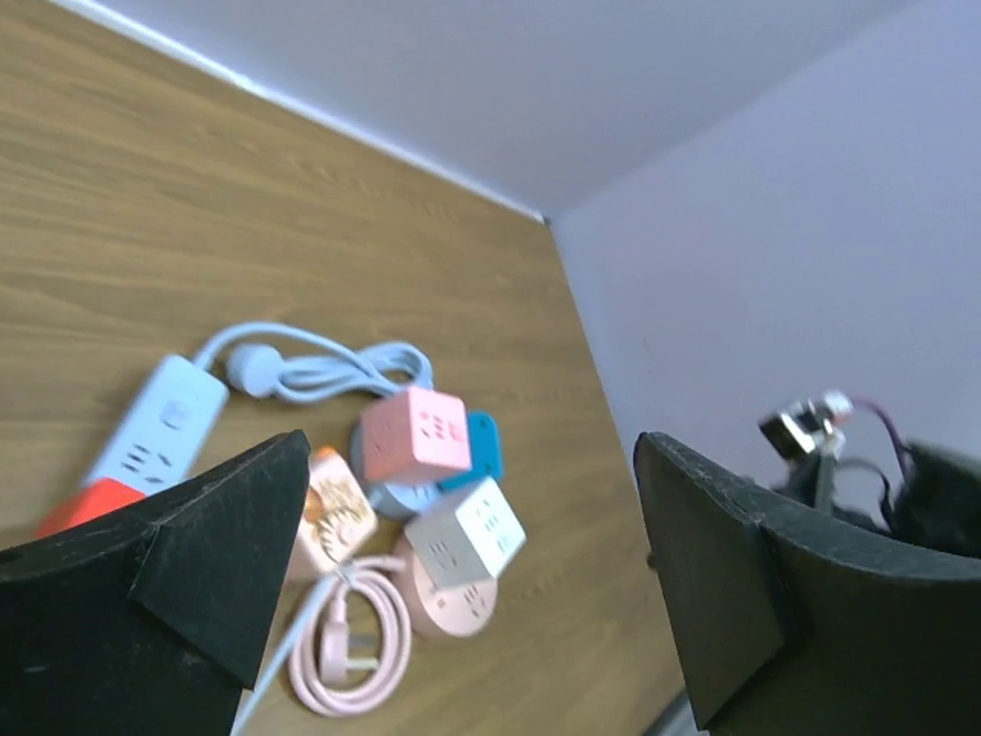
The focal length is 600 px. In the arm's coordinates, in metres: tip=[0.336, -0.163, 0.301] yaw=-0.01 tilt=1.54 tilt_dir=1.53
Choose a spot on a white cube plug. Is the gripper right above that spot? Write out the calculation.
White cube plug: pixel (465, 532)
Going straight down, the gripper lands at: (62, 633)
Error right in the image ≈ 0.207 m
Error up in the image ≈ 0.093 m
Image right, in the arm's axes = (cos(yaw), sin(yaw)) = (cos(-0.01), sin(-0.01)) = (1.000, -0.010)
Image up, in the arm's axes = (-sin(yaw), cos(yaw)) = (0.010, 1.000)
Move = error right * image right + error up * image up = 0.207 * (1.000, -0.010) + 0.093 * (0.010, 1.000) = (0.208, 0.091) m
Goal = tip + move = (0.336, -0.163) + (0.208, 0.091) = (0.544, -0.072) m
Length of the move = sqrt(0.208^2 + 0.091^2) = 0.227 m
Lined up (within 0.02 m)? 0.227 >= 0.02, so no
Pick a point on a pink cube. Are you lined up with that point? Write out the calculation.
Pink cube: pixel (414, 433)
Going straight down, the gripper lands at: (62, 633)
Error right in the image ≈ 0.148 m
Error up in the image ≈ 0.149 m
Image right, in the arm's axes = (cos(yaw), sin(yaw)) = (cos(-0.01), sin(-0.01)) = (1.000, -0.010)
Image up, in the arm's axes = (-sin(yaw), cos(yaw)) = (0.010, 1.000)
Move = error right * image right + error up * image up = 0.148 * (1.000, -0.010) + 0.149 * (0.010, 1.000) = (0.149, 0.148) m
Goal = tip + move = (0.336, -0.163) + (0.149, 0.148) = (0.485, -0.015) m
Length of the move = sqrt(0.149^2 + 0.148^2) = 0.210 m
Lined up (within 0.02 m)? 0.210 >= 0.02, so no
